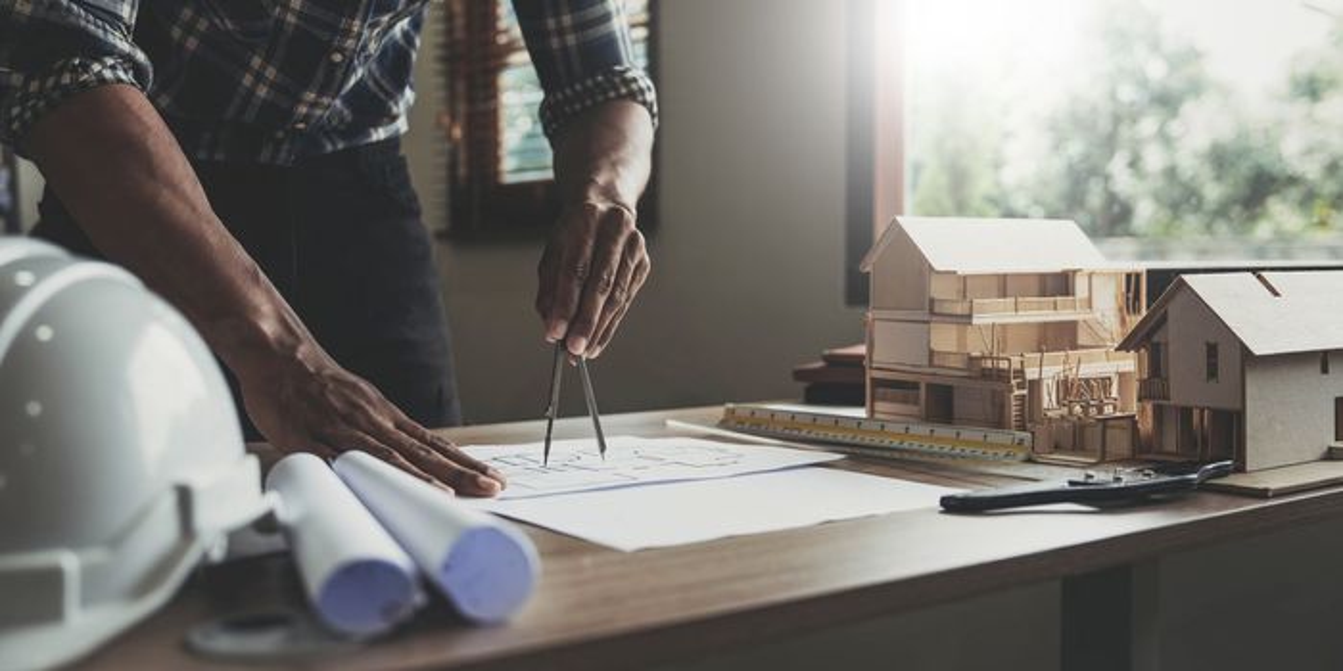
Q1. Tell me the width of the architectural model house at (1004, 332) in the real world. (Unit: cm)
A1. 28.1 cm

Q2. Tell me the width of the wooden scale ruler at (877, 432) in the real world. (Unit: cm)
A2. 3.0 cm

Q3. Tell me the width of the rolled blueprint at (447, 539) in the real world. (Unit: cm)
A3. 4.9 cm

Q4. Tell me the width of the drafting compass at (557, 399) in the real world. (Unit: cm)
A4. 4.7 cm

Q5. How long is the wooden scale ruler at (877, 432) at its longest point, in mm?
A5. 291 mm

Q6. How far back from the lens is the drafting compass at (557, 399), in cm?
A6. 187.5 cm

